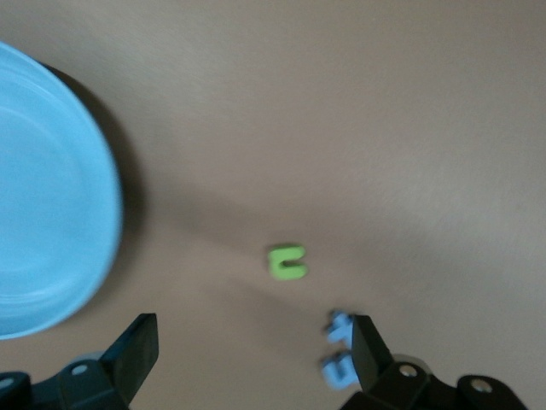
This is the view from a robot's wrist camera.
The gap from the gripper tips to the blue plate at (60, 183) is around 0.170 m.
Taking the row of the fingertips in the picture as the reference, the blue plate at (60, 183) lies above it.
